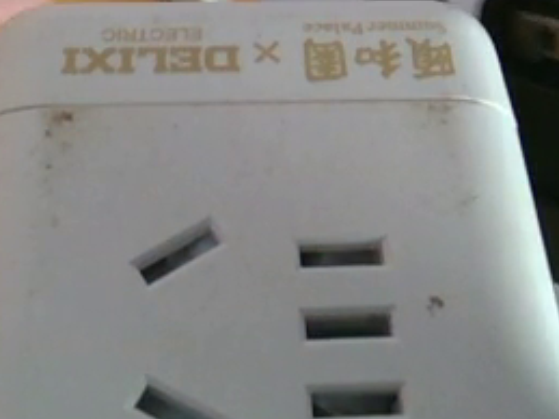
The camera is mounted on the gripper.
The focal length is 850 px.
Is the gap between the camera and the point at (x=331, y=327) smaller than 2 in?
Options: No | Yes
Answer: No
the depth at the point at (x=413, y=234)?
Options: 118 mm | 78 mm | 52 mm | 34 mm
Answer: 78 mm
